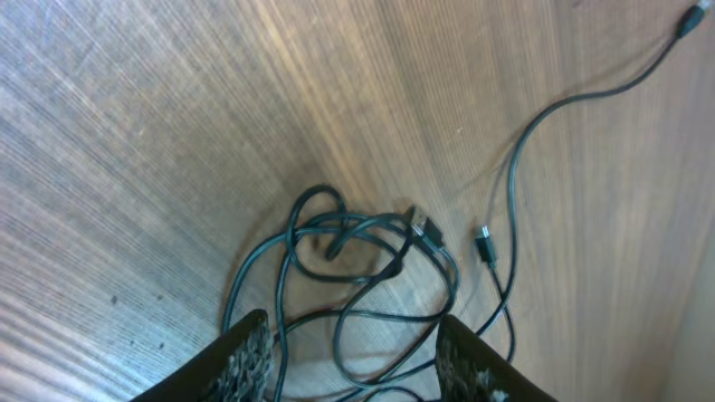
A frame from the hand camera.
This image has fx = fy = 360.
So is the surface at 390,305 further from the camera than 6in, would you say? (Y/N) Y.
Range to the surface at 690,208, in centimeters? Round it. Around 39cm.
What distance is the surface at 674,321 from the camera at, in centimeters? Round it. Around 56cm.
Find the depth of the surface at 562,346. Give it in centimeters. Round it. Around 38cm.
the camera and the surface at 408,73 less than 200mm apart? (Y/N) Y.
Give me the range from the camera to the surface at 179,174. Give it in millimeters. Around 134mm.
